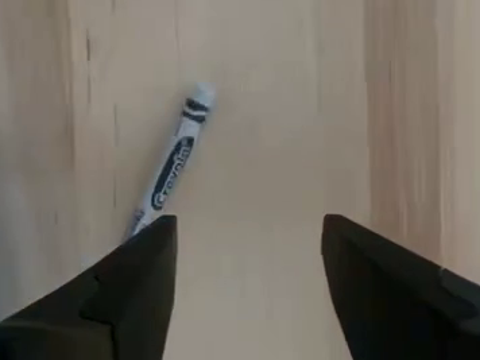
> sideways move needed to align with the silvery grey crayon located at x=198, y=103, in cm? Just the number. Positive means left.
1.7
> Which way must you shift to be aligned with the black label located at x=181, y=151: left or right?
left
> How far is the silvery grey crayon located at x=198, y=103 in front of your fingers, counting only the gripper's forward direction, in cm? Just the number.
6.1
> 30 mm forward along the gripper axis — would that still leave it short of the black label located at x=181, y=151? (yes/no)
Yes
